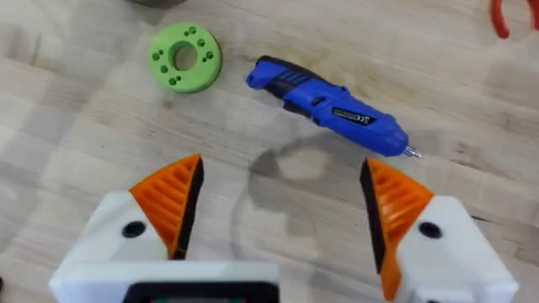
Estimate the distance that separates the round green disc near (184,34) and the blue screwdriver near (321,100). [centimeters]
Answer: 19.1 centimeters
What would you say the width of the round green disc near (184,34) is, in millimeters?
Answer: 91 millimeters
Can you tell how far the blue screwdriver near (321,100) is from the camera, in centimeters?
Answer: 35.6 centimeters
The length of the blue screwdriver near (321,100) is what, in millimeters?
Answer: 197 millimeters
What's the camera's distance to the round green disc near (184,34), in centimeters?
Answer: 38.6 centimeters
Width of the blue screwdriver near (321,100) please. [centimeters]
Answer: 5.1 centimeters
